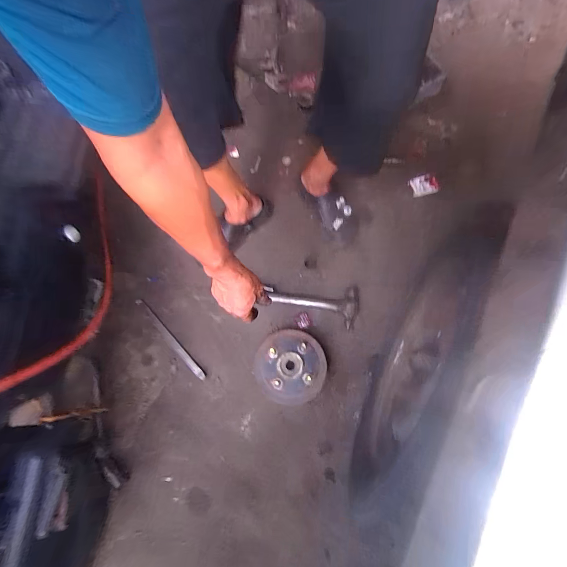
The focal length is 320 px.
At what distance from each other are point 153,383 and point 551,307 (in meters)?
0.82

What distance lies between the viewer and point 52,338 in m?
0.52

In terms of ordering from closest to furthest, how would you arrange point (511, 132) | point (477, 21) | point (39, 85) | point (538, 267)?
point (538, 267)
point (39, 85)
point (511, 132)
point (477, 21)

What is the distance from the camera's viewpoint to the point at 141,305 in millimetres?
834

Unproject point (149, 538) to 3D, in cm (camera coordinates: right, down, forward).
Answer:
(-28.8, 55.0, 68.1)

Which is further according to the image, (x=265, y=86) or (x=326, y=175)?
(x=265, y=86)

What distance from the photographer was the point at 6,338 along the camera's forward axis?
1.484 ft

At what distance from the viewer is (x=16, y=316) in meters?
0.47

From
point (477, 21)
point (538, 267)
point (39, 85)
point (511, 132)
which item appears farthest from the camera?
point (477, 21)

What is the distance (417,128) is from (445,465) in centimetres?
97.3

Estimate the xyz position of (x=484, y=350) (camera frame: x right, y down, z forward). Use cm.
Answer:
(11.7, 3.9, 18.5)

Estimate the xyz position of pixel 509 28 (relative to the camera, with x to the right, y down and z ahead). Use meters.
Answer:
(0.746, -0.840, 1.043)

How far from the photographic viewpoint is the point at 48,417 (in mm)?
537

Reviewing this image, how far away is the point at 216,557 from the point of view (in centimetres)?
64.2

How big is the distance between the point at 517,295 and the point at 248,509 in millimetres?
724

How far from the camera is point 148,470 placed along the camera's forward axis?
0.72 metres

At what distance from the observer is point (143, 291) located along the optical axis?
849mm

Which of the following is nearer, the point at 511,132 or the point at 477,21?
the point at 511,132

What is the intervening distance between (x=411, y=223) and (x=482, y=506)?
80.9 centimetres

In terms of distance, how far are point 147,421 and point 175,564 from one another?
29.1 centimetres

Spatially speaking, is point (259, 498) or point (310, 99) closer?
point (259, 498)

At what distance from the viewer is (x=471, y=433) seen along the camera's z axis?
0.552ft

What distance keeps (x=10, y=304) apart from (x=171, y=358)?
1.312ft
